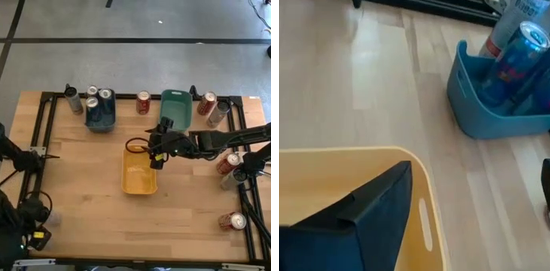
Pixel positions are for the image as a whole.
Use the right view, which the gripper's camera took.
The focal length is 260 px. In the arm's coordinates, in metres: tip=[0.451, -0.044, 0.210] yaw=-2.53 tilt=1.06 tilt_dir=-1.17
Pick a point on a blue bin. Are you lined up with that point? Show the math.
Blue bin: at (513, 108)
Where the gripper would land if it went straight down: (391, 267)
Error right in the picture ≈ 0.164 m
Error up in the picture ≈ 0.254 m
Picture right, in the arm's axes = (cos(yaw), sin(yaw)) = (cos(-2.53), sin(-2.53)) = (-0.819, -0.574)
Picture up, in the arm's axes = (-sin(yaw), cos(yaw)) = (0.574, -0.819)
Move = error right × picture right + error up × picture up = 0.164 × (-0.819, -0.574) + 0.254 × (0.574, -0.819) = (0.011, -0.302) m
Target = tip + move = (0.451, -0.044) + (0.011, -0.302) = (0.462, -0.346) m
Length of the move = √(0.011² + (-0.302)²) = 0.302 m
Lined up (within 0.02 m)? 0.302 ≥ 0.02, so no
